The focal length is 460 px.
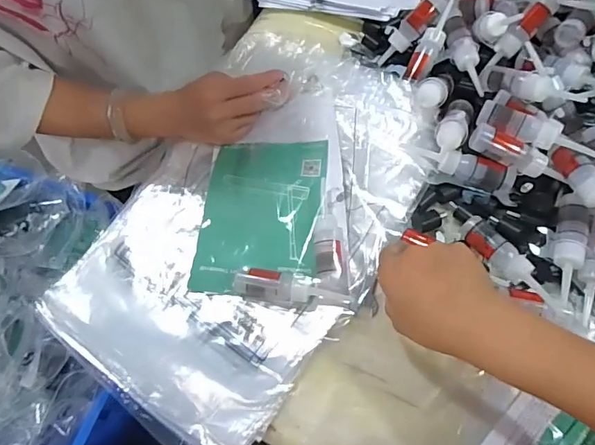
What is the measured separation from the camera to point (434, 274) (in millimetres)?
336

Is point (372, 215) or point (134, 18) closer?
point (372, 215)

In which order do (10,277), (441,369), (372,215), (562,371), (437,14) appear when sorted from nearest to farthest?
(562,371) < (441,369) < (372,215) < (437,14) < (10,277)

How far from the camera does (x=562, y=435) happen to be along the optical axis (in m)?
0.38

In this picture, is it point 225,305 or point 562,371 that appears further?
point 225,305

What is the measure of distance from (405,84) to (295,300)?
0.27 m

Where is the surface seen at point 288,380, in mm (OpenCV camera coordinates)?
(-8, 144, 414)

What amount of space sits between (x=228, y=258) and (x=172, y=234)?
6.7cm

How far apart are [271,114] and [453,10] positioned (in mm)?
236

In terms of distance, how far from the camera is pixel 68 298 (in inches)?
17.85

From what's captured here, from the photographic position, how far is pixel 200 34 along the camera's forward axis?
672 mm

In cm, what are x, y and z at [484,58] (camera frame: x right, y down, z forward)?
(20.5, -18.0, 50.3)

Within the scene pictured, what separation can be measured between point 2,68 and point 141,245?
0.799 feet

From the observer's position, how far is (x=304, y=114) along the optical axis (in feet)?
1.62

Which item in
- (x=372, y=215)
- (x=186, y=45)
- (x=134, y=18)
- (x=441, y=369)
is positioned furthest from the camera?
(x=186, y=45)

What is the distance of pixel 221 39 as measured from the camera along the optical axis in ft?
2.33

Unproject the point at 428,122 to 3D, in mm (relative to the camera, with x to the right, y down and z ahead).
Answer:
(137, -105, 478)

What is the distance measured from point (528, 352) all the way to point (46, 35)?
0.55 m

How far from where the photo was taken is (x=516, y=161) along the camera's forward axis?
0.43m

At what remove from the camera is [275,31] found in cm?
59.3

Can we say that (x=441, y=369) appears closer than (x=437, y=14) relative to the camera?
Yes

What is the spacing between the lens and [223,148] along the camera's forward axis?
513 mm

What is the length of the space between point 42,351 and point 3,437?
135 millimetres
